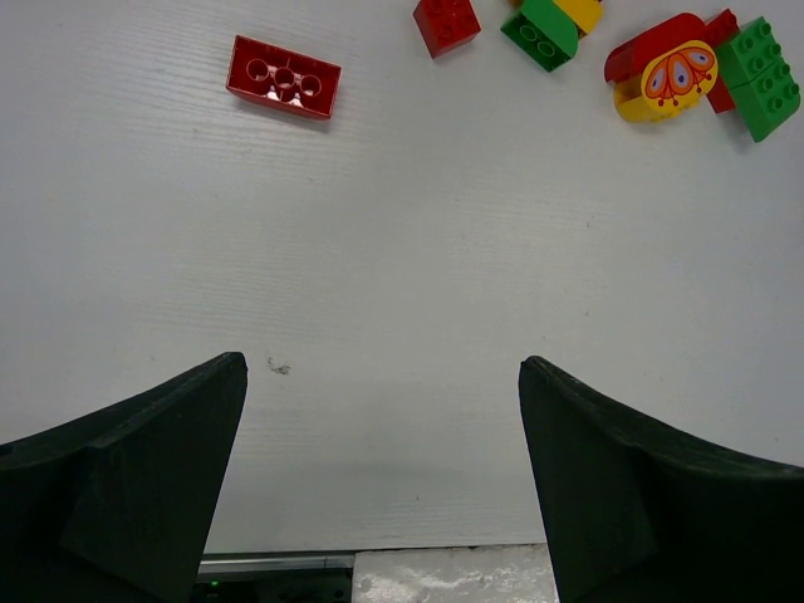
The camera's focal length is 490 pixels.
The Euclidean distance from the gripper fingertips to the flat red brick at (x=283, y=78) is twenty-three centimetres.
